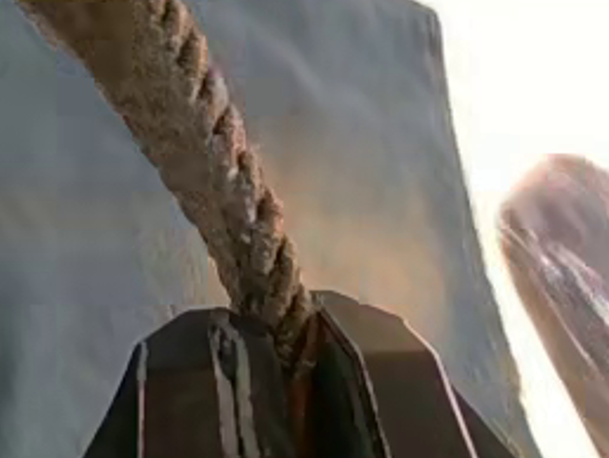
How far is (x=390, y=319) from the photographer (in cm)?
8.5

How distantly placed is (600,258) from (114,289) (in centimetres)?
32.9

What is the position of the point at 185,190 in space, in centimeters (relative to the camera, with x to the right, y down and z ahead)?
(-1.2, -0.4, 9.4)

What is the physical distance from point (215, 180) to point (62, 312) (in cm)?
17.0

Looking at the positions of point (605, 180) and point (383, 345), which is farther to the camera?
point (605, 180)

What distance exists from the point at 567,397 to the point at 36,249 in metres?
0.366

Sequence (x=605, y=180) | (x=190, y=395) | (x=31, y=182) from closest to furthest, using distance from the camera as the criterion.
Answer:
(x=190, y=395) → (x=31, y=182) → (x=605, y=180)

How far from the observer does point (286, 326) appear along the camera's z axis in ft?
0.287

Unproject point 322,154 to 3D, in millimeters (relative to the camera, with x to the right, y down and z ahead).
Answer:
(6, -29, 368)

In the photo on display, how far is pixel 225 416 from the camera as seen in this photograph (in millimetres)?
69

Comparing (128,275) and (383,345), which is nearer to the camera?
(383,345)

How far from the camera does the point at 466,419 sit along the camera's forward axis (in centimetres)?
7.2

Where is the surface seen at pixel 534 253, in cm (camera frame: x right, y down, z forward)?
(12.0, 1.3, 51.0)

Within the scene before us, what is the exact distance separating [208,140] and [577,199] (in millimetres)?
463

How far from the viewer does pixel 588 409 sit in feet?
1.749

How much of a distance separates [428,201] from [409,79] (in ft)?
0.189

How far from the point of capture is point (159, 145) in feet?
0.313

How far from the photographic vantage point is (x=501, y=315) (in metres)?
0.469

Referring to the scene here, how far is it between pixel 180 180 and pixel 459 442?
0.132 feet

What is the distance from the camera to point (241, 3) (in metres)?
0.336

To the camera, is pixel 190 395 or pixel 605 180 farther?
pixel 605 180

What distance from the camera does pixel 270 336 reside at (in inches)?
3.33

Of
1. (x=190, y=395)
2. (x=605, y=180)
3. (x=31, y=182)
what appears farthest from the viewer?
(x=605, y=180)
